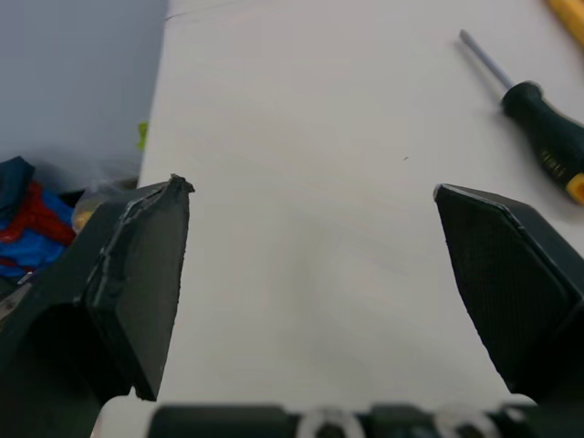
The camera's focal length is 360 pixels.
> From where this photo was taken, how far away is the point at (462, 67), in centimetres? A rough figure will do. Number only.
29
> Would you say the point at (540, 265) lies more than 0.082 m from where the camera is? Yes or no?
no
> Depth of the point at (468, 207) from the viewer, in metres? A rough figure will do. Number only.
0.08
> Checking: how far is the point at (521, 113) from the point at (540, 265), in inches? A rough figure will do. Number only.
9
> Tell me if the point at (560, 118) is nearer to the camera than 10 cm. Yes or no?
no
